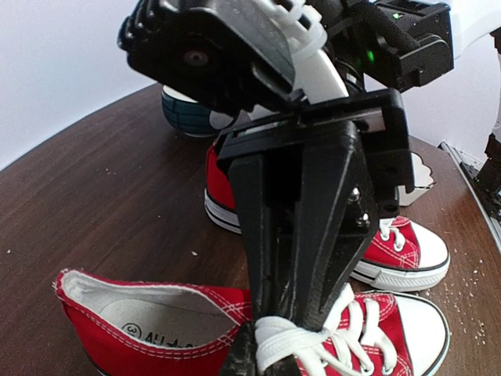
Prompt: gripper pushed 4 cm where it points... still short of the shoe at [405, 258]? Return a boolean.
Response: true

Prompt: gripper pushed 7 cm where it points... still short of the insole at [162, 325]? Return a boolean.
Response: false

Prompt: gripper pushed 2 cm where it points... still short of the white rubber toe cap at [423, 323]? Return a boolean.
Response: true

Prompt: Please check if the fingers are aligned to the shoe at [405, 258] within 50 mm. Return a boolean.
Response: false

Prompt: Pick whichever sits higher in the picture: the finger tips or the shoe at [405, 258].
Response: the shoe at [405, 258]

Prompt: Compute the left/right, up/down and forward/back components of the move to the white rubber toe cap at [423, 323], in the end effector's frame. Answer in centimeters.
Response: right: 11 cm, down: 5 cm, forward: 3 cm

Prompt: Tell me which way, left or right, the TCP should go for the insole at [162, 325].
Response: left

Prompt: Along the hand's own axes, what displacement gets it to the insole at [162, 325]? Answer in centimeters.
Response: left: 6 cm, down: 4 cm, forward: 3 cm

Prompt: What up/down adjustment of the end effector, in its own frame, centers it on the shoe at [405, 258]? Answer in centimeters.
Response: down: 4 cm

